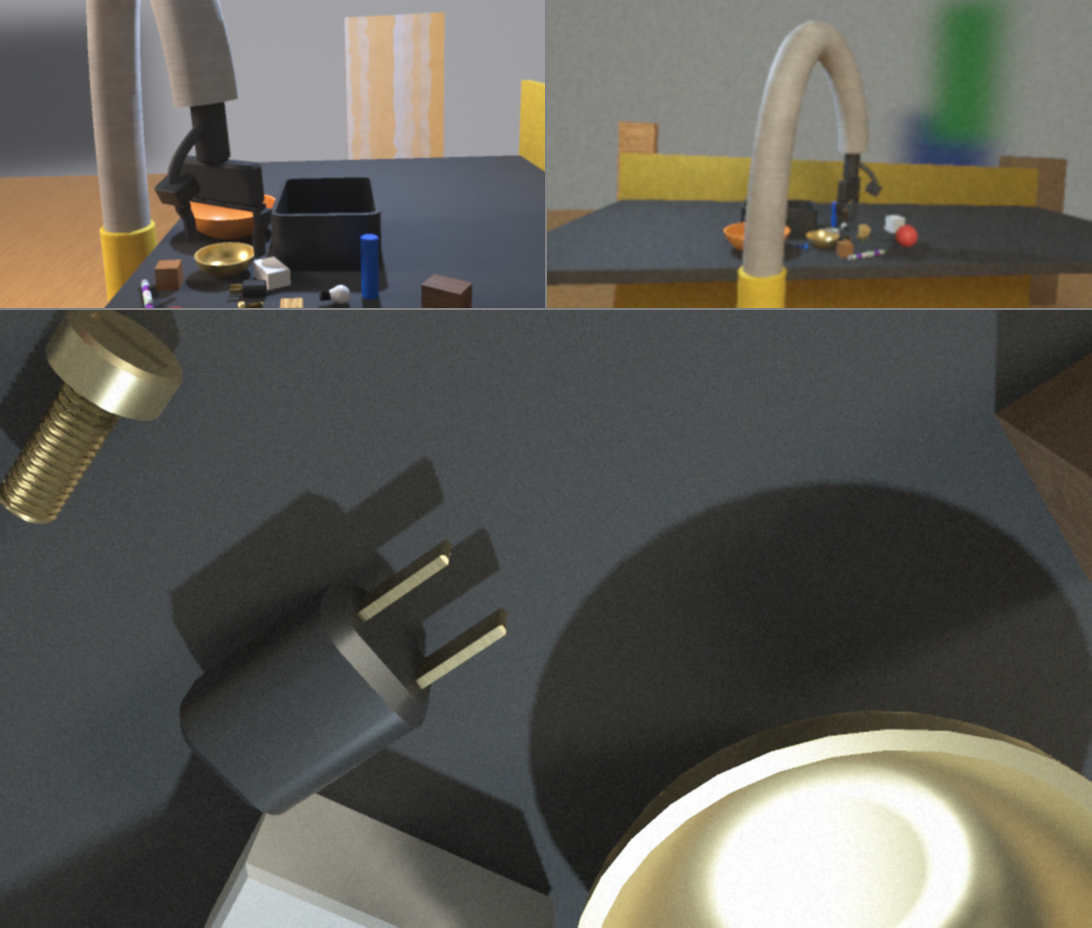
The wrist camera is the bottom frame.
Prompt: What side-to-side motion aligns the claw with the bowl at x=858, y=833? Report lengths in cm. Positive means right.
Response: 5.1

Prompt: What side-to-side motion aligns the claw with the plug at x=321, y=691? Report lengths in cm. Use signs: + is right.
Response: -2.9

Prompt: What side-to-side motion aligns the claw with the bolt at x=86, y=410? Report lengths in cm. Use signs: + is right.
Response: -5.6

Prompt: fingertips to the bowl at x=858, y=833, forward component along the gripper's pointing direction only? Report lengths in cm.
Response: 5.8

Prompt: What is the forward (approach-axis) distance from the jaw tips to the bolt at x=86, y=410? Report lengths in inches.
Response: 2.0

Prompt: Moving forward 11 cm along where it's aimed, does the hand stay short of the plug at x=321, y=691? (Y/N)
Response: N

